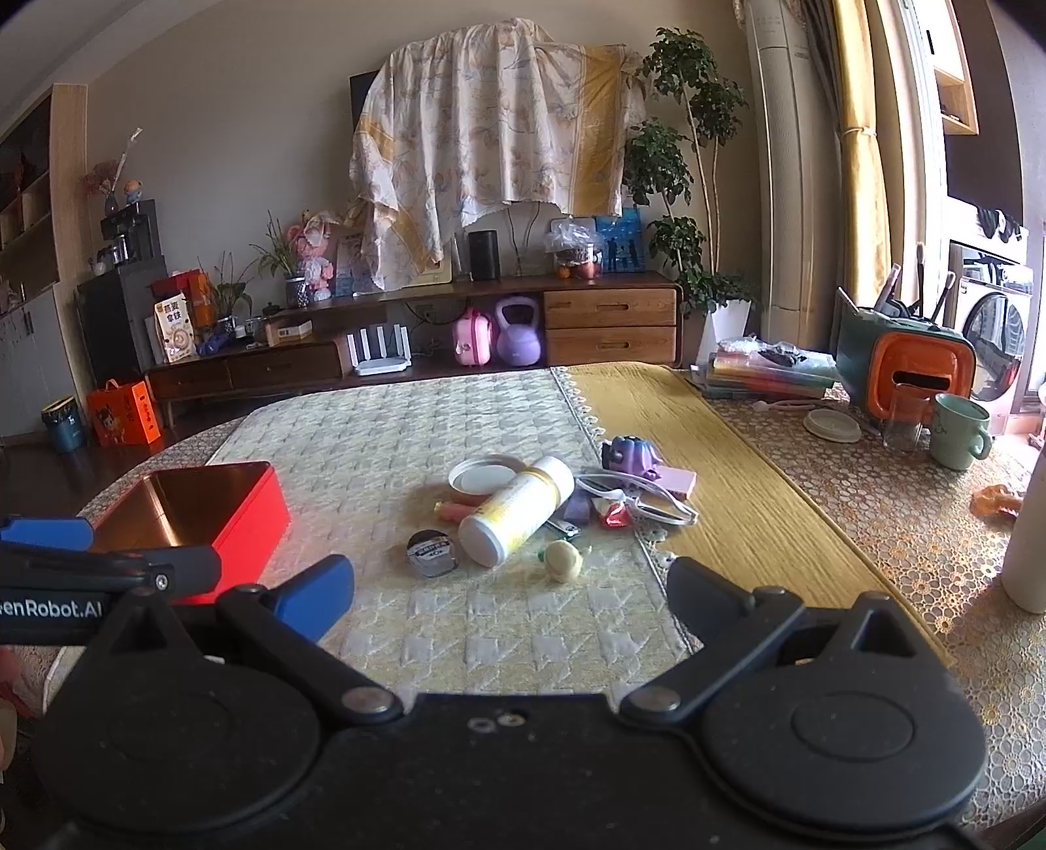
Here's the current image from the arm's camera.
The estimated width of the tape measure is 3.7 cm.
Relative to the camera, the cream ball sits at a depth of 34.1 cm.
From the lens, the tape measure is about 36.8 cm away.
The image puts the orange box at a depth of 46.7 cm.
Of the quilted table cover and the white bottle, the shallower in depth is the white bottle.
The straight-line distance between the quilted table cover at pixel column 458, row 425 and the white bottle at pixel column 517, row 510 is 27.1 cm.
